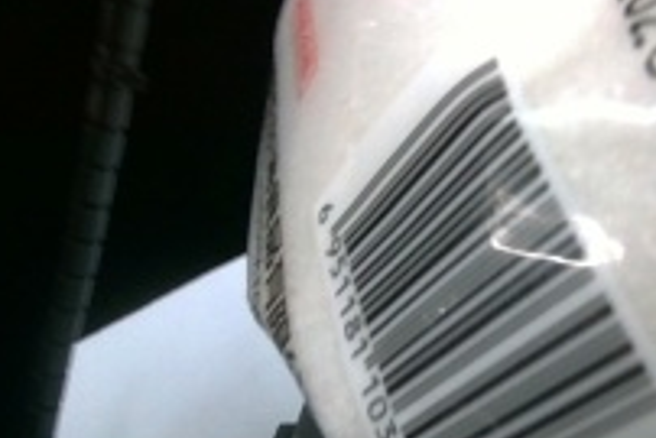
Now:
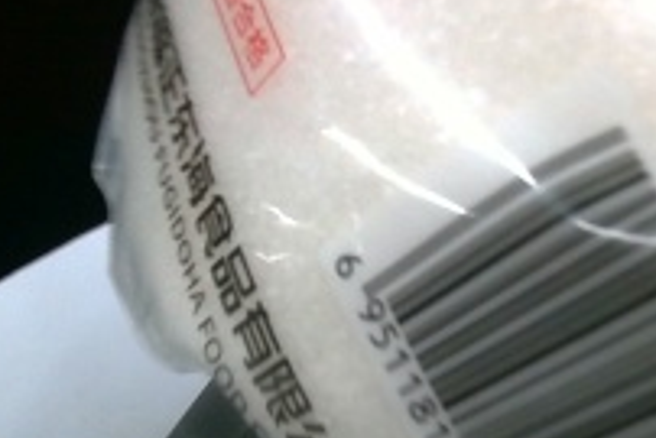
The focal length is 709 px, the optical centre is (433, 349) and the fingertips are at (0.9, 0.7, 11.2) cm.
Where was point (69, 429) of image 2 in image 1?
[191, 437]
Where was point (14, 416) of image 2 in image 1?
[149, 427]
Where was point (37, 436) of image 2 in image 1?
out of view
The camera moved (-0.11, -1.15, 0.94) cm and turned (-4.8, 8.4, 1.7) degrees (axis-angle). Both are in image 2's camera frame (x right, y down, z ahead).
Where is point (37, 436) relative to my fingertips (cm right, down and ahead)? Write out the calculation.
Match in image 1: out of view, so can't triangulate
Depth by eye: about 27.9 cm
Right of the camera = (x - centre x) * depth / focal length = (37 - 433) * 27.9 / 709 = -15.6 cm
Down from the camera = (y - centre y) * depth / focal length = (436 - 349) * 27.9 / 709 = 3.4 cm
From the fingertips = (right, down, depth) - fingertips = (-15.6, 3.4, 27.9) - (0.9, 0.7, 11.2) = (-16.5, 2.7, 16.7) cm
Between the fingers? no
